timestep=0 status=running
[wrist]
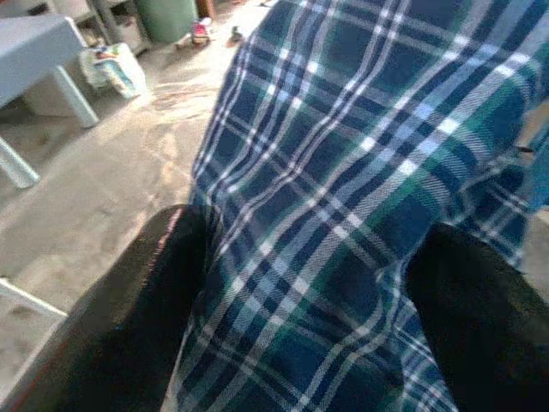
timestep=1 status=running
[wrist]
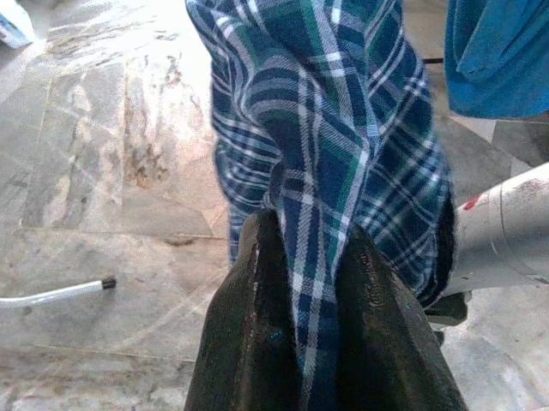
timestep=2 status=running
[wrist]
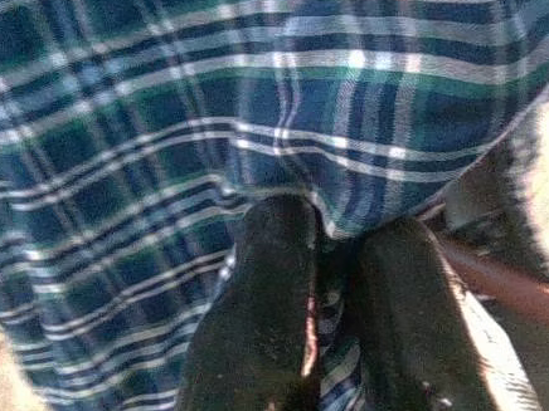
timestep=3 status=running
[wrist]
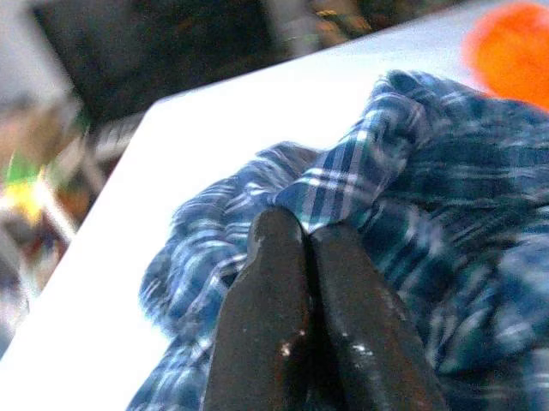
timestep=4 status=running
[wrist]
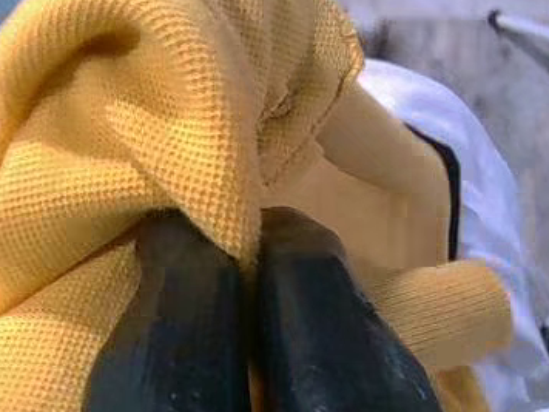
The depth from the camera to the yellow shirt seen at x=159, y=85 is 0.080 metres.
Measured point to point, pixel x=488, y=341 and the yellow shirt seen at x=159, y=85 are 0.080 metres apart.
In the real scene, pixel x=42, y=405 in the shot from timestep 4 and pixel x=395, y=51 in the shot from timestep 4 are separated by 1.077 metres, point to point.
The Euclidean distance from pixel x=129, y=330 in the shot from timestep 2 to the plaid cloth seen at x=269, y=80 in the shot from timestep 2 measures 0.069 metres.
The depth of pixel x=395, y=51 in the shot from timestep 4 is 1.094 metres.
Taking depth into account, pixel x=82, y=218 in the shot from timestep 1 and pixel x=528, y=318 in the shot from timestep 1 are 1.131 metres apart.
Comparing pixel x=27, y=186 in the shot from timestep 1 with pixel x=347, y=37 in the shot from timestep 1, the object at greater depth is pixel x=27, y=186 in the shot from timestep 1.
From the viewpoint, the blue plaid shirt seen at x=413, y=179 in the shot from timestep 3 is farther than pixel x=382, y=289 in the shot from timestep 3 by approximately 0.051 metres.
